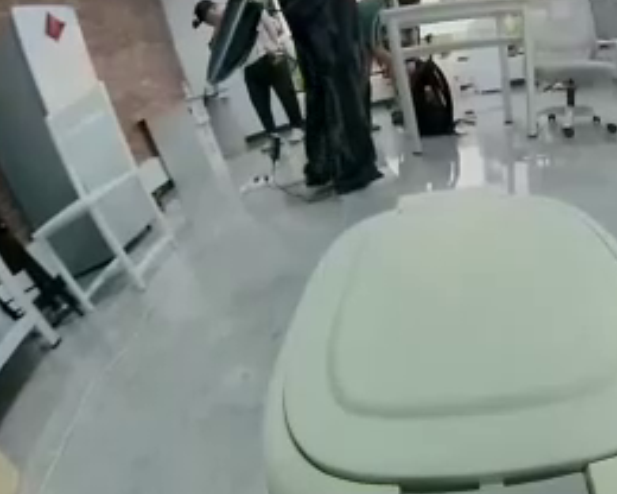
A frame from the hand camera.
Tell me how far into the scene point 418,117 sits, measured from the camera. (in millimetres) approx. 2403 mm
What's the camera's distance to point 255,476 in millimetres? approx. 576 mm
Work out how far point 255,452 is from the camera's viewpoint. (in millimetres) approx. 624 mm
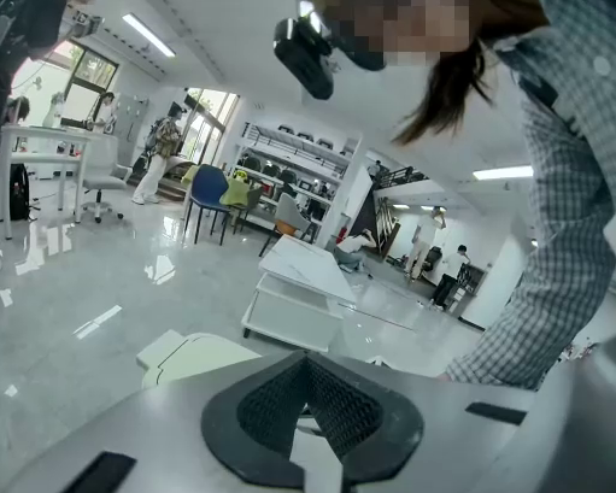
Tell me how far into the scene point 306,135 sits, measured from the camera. (in millimetres) approx. 3115 mm
What's the camera's distance to point 430,168 in millimetres? approx. 3470 mm
Work out how far point 236,230 is from the camera's viewpoint. (in millimetres) approx. 2788 mm
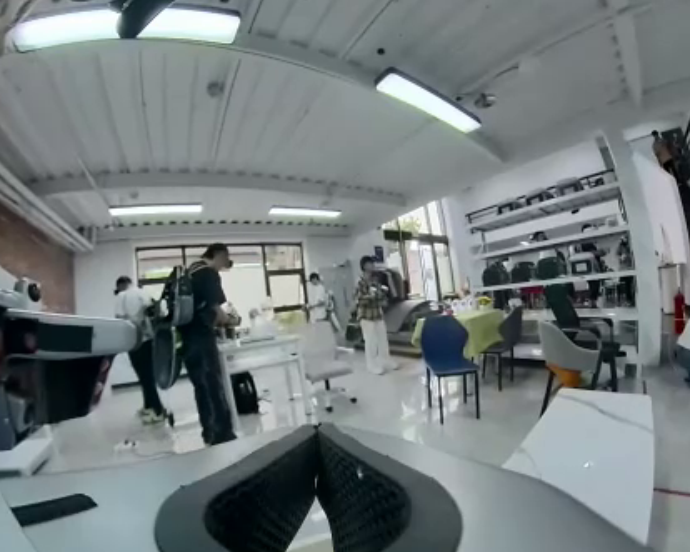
Tell me how far into the scene point 404,169 sits, measured from the camera. (in millimetres) approx. 3496 mm
What's the camera's distance to point 177,190 in millimetres? approx. 3027 mm
Work out how far point 255,417 is from the camera's viewpoint. (in millimetres) approx. 2137 mm
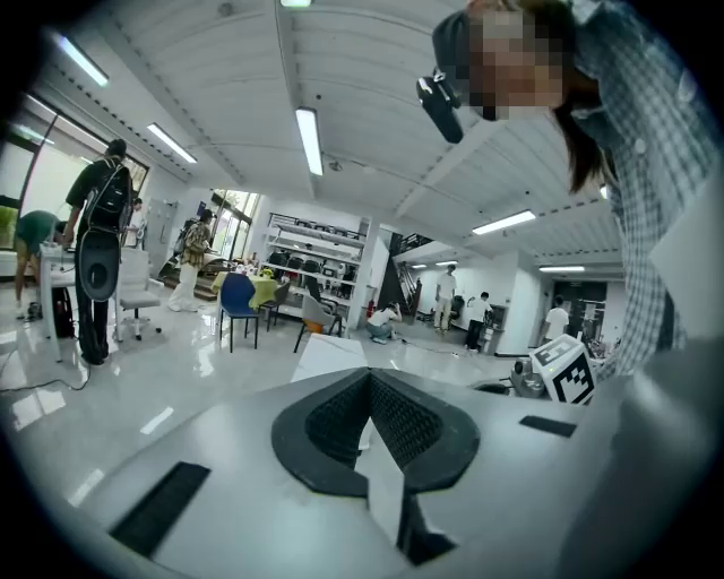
Tell me how far into the scene point 451,316 sits, measured from the camera. (in millimetres) approx. 5136 mm
What's the camera's distance to point 318,325 in millimetres? approx. 1742 mm
Work out how far point 300,199 is from the camera's viewpoint. (in millimetres) approx. 3473 mm
